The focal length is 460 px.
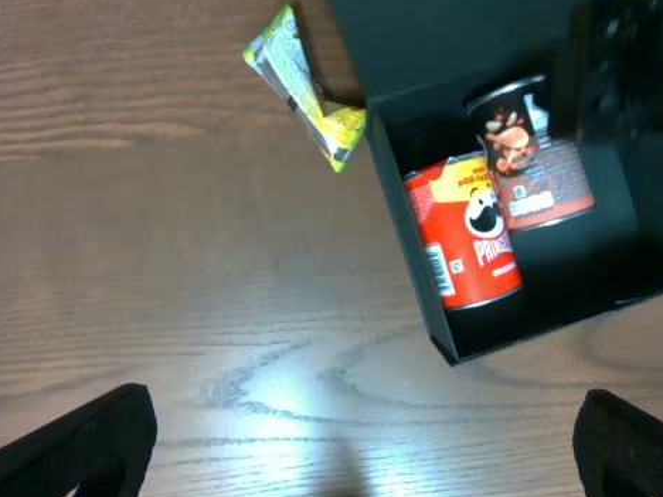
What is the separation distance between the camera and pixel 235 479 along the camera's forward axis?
15.33 inches

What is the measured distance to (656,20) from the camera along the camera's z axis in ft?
0.627

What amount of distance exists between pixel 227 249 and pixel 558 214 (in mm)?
254

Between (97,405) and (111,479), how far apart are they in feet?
0.048

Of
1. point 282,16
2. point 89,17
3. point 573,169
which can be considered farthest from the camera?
point 89,17

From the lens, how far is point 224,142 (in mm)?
384

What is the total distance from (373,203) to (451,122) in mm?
92

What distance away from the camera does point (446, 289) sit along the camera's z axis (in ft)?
1.035

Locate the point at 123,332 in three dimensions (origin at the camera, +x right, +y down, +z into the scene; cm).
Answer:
(-17.1, 6.9, 39.1)

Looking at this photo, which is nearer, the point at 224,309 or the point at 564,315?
the point at 564,315

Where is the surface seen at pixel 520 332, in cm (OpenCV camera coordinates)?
(13.9, 6.1, 33.0)

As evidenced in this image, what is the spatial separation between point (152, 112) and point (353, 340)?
250mm

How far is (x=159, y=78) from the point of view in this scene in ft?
1.263

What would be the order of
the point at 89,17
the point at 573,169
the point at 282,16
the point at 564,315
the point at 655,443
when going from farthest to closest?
1. the point at 89,17
2. the point at 282,16
3. the point at 564,315
4. the point at 573,169
5. the point at 655,443

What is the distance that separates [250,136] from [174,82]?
76mm

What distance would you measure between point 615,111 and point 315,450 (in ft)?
1.081

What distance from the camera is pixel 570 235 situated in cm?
37.1

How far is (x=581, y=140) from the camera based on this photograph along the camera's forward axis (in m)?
0.204

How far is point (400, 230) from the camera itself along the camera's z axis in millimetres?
349

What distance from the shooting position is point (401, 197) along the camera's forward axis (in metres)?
0.311

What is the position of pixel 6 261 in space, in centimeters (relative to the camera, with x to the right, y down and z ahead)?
(-26.7, 1.0, 39.4)

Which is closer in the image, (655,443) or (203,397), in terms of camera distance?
(655,443)

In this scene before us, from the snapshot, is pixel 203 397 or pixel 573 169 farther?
pixel 203 397
